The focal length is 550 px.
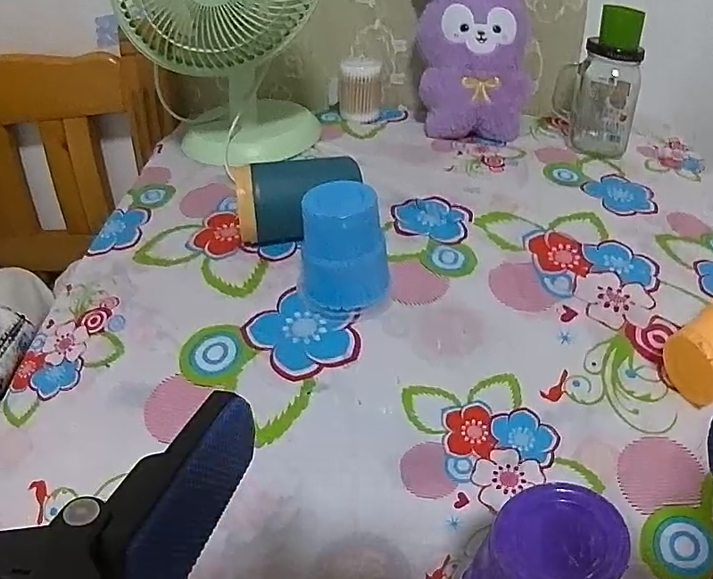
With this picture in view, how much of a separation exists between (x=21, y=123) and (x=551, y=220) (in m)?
0.783

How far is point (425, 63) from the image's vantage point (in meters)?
0.697

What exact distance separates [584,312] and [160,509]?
14.73 inches

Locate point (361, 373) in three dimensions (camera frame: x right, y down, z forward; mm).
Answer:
(3, 55, 361)

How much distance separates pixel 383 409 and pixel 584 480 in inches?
5.04

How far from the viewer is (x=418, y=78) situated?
2.332ft

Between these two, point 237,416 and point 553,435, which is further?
point 553,435

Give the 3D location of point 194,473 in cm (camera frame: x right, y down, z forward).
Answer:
(-3.2, 3.5, 9.7)

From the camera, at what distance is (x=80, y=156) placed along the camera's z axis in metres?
0.742

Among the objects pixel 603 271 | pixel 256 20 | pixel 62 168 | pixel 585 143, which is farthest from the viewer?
pixel 62 168

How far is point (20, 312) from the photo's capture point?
0.595 m

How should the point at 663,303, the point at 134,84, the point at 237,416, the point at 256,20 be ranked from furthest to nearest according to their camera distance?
the point at 134,84
the point at 256,20
the point at 663,303
the point at 237,416

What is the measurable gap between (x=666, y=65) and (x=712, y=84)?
0.323ft

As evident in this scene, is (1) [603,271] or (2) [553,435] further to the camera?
(1) [603,271]

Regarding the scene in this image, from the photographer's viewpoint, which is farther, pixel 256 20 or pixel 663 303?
pixel 256 20

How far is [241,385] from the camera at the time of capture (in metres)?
0.353

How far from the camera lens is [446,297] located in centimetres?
41.7

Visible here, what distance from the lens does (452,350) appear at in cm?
37.3

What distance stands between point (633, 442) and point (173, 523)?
0.295m

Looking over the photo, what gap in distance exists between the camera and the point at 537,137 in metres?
0.660

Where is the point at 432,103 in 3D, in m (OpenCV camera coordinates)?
(0.088, -0.226, 0.640)

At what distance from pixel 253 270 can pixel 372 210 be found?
0.421 feet

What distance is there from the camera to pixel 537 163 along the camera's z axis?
0.601m
